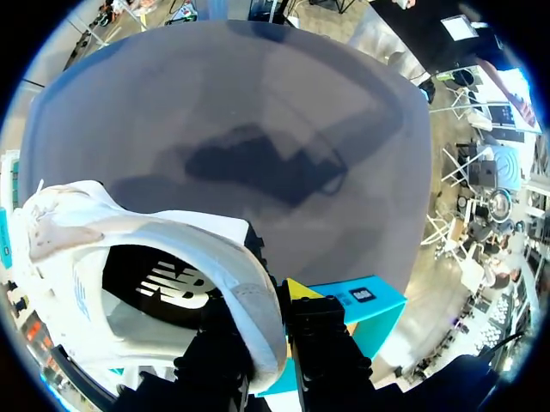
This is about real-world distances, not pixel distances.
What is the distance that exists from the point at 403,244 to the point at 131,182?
73.1 cm

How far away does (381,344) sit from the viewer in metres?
0.346

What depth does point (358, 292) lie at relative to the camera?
1.215 feet

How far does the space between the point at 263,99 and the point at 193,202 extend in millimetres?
236

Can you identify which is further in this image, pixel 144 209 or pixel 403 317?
pixel 403 317

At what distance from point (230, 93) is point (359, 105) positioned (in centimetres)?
29.3

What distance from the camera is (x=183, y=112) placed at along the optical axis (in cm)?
27.6

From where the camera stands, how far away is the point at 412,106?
38.2 centimetres

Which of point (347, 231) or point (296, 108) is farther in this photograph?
point (347, 231)

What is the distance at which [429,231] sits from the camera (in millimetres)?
1628

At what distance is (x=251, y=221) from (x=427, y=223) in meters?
2.267

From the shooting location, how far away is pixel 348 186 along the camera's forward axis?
1.228ft

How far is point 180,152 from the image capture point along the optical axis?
290 millimetres

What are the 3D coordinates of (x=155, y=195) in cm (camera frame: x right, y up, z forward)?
(-22.3, 2.9, 29.4)

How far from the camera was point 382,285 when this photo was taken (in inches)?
15.36

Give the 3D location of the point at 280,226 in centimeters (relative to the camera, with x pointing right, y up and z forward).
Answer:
(1.4, -3.1, 35.7)

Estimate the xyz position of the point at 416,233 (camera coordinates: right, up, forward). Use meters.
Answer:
(0.478, -0.076, 0.466)

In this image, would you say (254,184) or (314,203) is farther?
(314,203)

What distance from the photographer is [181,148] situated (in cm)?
29.0

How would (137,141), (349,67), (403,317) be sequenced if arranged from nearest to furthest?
(137,141), (349,67), (403,317)

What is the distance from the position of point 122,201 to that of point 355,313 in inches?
20.60

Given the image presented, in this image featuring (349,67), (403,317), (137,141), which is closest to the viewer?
(137,141)

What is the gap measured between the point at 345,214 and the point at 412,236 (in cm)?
31.0
